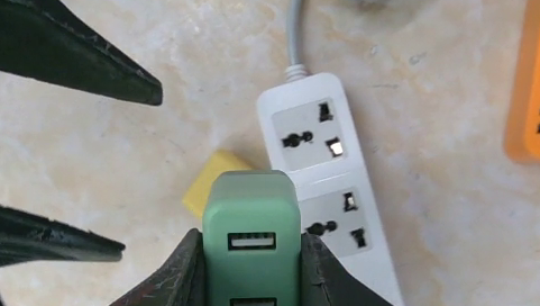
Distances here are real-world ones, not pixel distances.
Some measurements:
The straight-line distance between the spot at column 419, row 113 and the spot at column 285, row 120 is 8 cm.
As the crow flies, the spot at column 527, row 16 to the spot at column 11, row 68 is 25 cm.
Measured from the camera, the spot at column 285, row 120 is 26 cm away.
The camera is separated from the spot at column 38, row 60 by 17 cm.
